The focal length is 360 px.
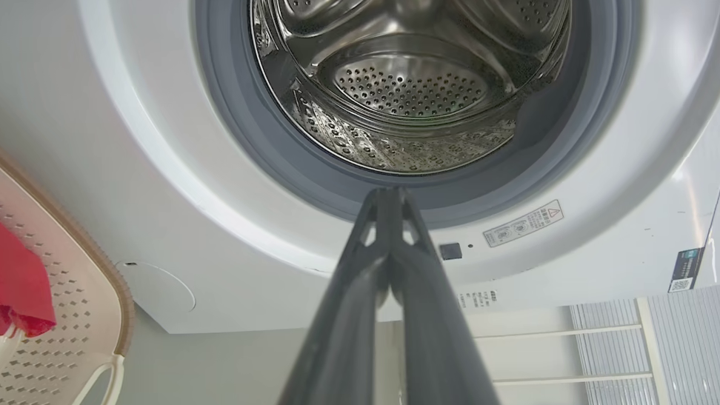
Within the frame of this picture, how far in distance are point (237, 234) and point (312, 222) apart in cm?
8.3

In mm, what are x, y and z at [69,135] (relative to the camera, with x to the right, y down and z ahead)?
(-280, -65, 367)

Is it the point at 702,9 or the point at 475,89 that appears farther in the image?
the point at 475,89

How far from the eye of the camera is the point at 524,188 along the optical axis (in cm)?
33.9

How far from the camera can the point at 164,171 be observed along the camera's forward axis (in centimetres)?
37.7

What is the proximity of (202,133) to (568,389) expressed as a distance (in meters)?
2.389

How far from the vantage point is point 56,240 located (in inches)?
14.85

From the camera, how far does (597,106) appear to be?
276mm

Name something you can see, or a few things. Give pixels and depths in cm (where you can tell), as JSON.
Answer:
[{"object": "metal shelf", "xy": [655, 364]}, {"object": "basket", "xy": [83, 289], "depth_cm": 40.8}]

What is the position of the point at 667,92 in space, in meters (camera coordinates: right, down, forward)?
(0.244, -0.087, 0.259)

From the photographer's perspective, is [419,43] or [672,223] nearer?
[672,223]

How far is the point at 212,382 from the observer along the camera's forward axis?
2.297 feet

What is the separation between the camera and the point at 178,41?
1.014 feet

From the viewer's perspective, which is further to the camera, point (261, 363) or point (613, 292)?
point (261, 363)

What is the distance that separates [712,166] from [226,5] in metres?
0.423

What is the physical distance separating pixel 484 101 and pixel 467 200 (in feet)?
1.290

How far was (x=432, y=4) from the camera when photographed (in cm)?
58.6

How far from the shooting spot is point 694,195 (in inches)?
11.57
